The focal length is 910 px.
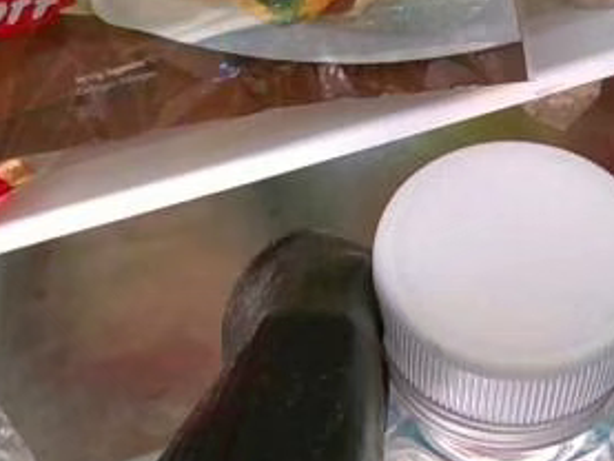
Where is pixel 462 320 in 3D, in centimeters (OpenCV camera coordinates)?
(1.5, 0.8, 8.4)

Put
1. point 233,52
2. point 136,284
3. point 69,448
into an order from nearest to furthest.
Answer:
point 233,52 → point 69,448 → point 136,284

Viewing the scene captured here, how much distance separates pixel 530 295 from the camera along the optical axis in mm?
84

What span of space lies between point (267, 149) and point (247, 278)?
0.491ft

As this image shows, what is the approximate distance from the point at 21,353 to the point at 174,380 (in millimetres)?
92

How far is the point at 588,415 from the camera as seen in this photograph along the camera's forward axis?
8.9 centimetres

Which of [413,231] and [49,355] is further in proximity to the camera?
[49,355]

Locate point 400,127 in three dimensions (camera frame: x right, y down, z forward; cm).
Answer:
(2.6, -2.9, 25.1)

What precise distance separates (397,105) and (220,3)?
0.180 ft

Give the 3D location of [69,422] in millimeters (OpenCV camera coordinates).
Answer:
(-109, 89, 439)

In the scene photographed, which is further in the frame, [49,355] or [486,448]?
[49,355]

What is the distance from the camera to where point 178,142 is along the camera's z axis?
0.25 m

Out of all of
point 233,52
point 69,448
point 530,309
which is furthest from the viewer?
point 69,448

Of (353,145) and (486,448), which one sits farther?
(353,145)

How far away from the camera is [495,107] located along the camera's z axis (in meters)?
0.26

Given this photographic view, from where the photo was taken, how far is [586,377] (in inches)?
3.22

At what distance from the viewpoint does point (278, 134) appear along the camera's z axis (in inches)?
9.91

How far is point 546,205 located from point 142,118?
0.16m

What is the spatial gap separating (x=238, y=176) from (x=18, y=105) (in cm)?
5.8

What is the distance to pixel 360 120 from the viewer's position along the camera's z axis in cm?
25.1

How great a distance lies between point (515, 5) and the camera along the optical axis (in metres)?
0.23

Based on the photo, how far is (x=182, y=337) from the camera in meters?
0.47

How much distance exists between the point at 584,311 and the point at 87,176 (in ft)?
0.62
